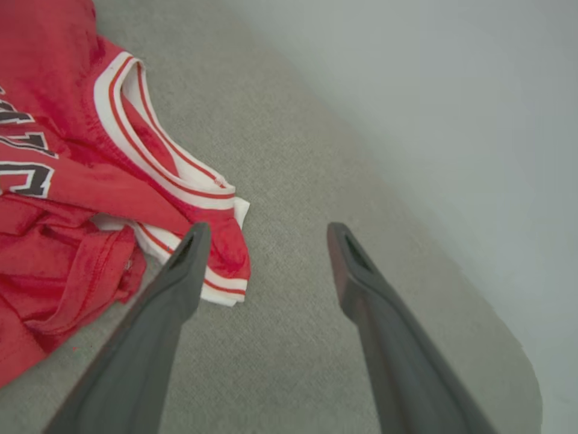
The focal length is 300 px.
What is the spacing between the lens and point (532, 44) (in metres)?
0.332

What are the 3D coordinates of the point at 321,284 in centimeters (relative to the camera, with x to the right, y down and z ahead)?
(2.9, 6.2, 27.4)

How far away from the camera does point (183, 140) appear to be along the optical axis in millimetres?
257

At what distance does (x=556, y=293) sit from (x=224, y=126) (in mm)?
564

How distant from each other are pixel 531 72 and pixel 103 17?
47.0 cm

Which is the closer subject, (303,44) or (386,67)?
(386,67)

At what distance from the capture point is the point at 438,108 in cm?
43.0

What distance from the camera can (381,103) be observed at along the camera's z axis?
475mm

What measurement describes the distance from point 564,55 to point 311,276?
0.364m

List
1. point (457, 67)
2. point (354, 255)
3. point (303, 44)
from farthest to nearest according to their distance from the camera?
point (303, 44), point (457, 67), point (354, 255)

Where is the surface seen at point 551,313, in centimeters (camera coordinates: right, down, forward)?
(43.5, 16.0, 50.4)

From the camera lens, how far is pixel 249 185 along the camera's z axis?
0.899 feet

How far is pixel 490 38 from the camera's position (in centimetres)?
35.1

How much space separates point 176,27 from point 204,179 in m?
0.193

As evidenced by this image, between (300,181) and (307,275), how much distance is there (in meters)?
0.097

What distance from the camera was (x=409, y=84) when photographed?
0.434 meters

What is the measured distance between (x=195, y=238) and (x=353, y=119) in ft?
1.575

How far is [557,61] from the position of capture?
0.328m

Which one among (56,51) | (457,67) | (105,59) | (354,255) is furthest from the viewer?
(457,67)

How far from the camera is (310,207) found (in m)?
0.299

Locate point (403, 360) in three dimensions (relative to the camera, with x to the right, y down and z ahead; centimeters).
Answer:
(2.4, 3.0, 6.4)

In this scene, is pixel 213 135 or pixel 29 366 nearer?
pixel 29 366

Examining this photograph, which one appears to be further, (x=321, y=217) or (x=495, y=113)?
(x=495, y=113)
